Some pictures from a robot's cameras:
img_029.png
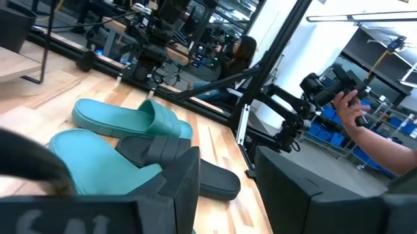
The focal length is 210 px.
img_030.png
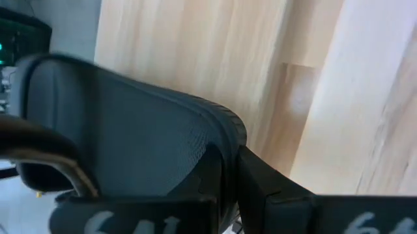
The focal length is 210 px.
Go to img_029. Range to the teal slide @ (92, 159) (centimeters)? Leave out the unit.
30.1
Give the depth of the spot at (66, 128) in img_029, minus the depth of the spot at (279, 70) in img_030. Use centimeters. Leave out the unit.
18.4
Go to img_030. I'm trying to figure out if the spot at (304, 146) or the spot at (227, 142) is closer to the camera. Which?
spot at (227, 142)
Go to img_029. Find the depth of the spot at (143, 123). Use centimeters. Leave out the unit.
45.0
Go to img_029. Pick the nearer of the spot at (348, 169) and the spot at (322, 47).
spot at (322, 47)
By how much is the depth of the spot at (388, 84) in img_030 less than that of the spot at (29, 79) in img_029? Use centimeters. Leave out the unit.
28.8
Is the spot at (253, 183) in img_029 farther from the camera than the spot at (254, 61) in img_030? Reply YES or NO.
YES
